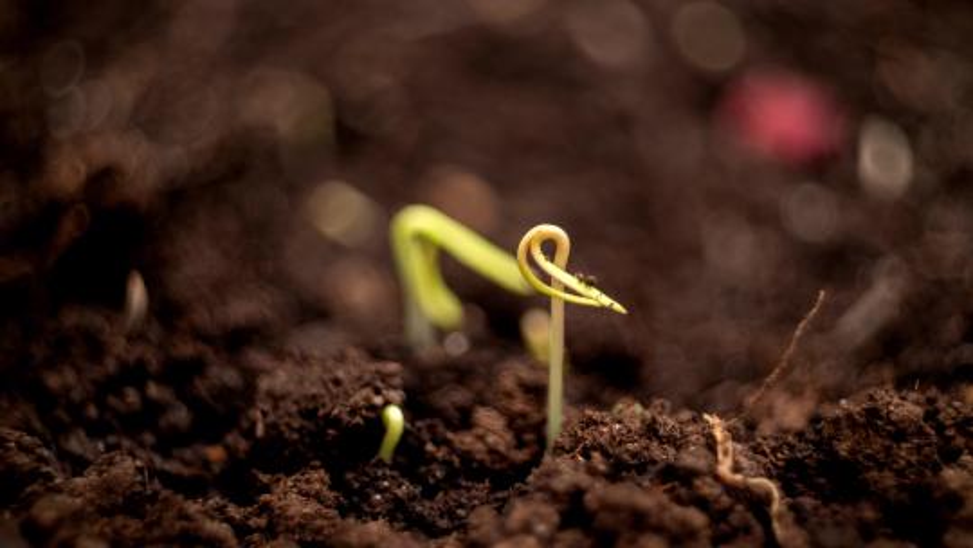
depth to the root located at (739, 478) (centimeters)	14.4
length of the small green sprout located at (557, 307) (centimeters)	2.4
